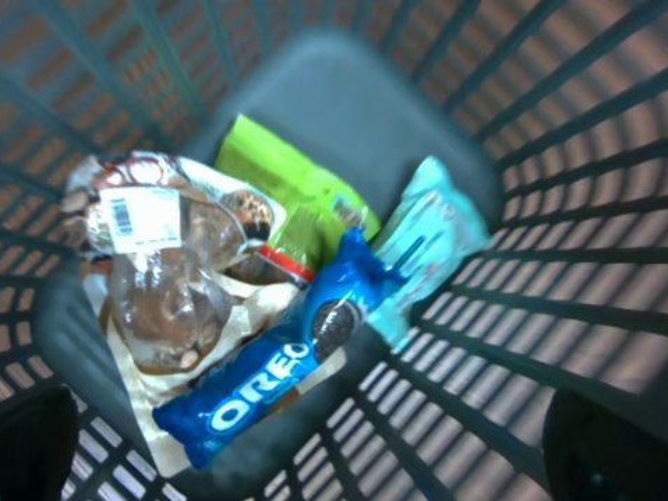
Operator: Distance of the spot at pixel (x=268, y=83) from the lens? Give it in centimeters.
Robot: about 37.2 centimeters
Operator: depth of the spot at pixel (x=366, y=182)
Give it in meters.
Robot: about 0.378 meters
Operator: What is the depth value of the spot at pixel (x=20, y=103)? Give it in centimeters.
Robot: about 20.1 centimeters
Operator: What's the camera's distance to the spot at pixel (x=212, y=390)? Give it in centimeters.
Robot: about 28.9 centimeters
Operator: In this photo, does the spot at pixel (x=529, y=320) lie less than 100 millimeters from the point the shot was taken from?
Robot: no
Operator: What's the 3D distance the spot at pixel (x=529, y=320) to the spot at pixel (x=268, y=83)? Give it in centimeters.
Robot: about 26.8 centimeters
